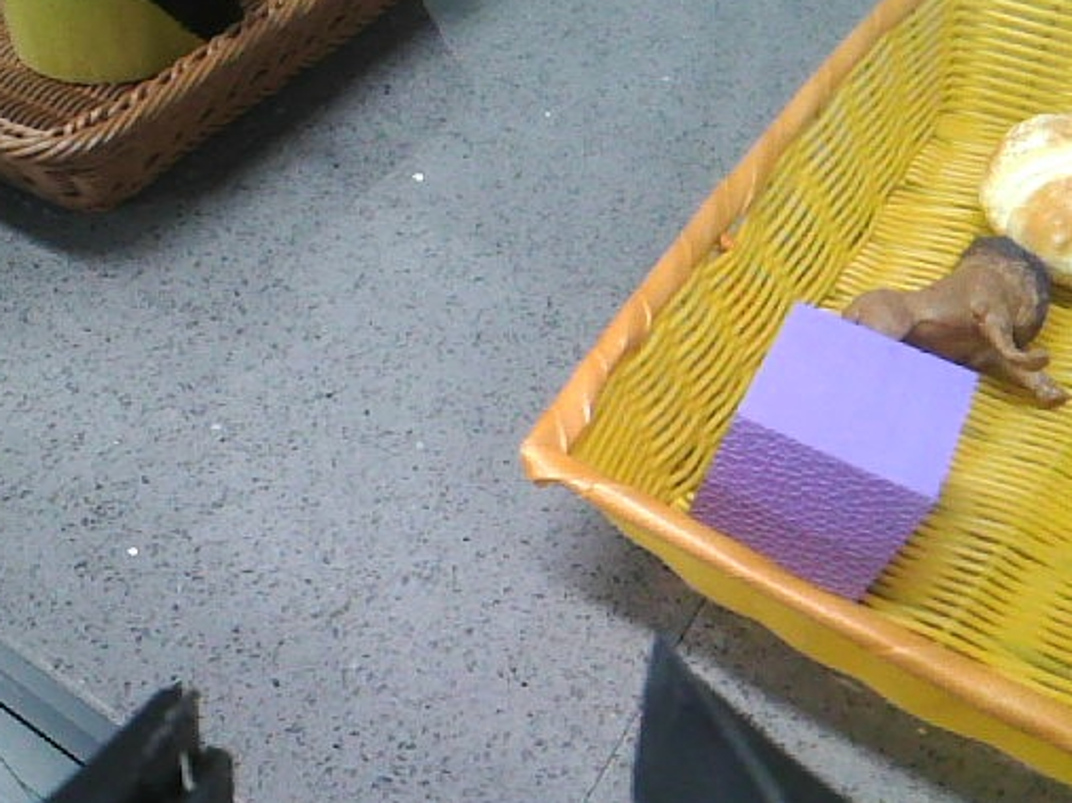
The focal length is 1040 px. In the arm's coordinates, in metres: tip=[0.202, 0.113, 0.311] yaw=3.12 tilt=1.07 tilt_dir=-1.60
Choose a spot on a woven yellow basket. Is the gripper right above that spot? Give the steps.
Woven yellow basket: pixel (851, 199)
Spot straight below the gripper: below the picture
Error right in the picture: about 0.188 m
Error up in the picture: about 0.331 m
Picture right, in the arm's axes = (cos(yaw), sin(yaw)) = (cos(3.12), sin(3.12)) = (-1.000, 0.022)
Picture up, in the arm's axes = (-sin(yaw), cos(yaw)) = (-0.022, -1.000)
Move = error right * picture right + error up * picture up = 0.188 * (-1.000, 0.022) + 0.331 * (-0.022, -1.000) = (-0.195, -0.327) m
Target = tip + move = (0.202, 0.113) + (-0.195, -0.327) = (0.007, -0.214) m
Distance to move = sqrt((-0.195)^2 + (-0.327)^2) = 0.381 m
Lined up (within 0.02 m)? 0.381 >= 0.02, so no
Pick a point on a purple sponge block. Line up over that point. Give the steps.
Purple sponge block: pixel (832, 461)
Spot straight below the gripper: below the picture
Error right in the picture: about 0.119 m
Error up in the picture: about 0.147 m
Picture right, in the arm's axes = (cos(yaw), sin(yaw)) = (cos(3.12), sin(3.12)) = (-1.000, 0.022)
Picture up, in the arm's axes = (-sin(yaw), cos(yaw)) = (-0.022, -1.000)
Move = error right * picture right + error up * picture up = 0.119 * (-1.000, 0.022) + 0.147 * (-0.022, -1.000) = (-0.122, -0.144) m
Target = tip + move = (0.202, 0.113) + (-0.122, -0.144) = (0.080, -0.031) m
Distance to move = sqrt((-0.122)^2 + (-0.144)^2) = 0.189 m
Lined up already (within 0.02 m)? 0.189 >= 0.02, so no
